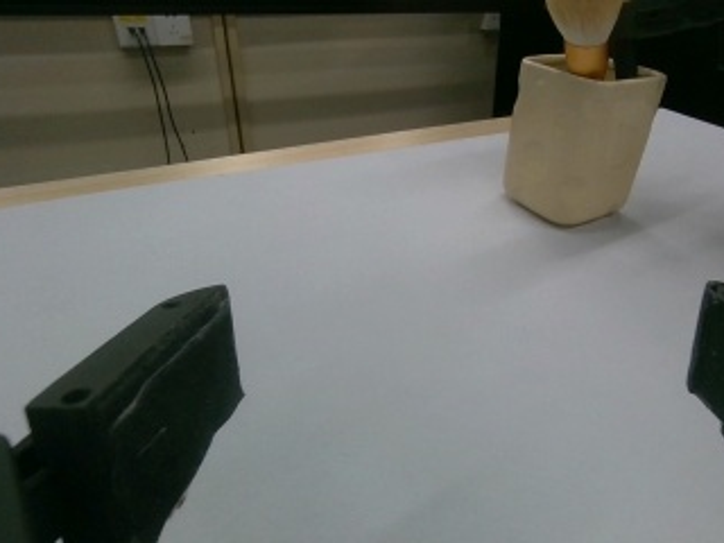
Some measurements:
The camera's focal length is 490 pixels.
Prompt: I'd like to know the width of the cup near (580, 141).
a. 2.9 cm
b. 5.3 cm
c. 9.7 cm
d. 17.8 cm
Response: c.

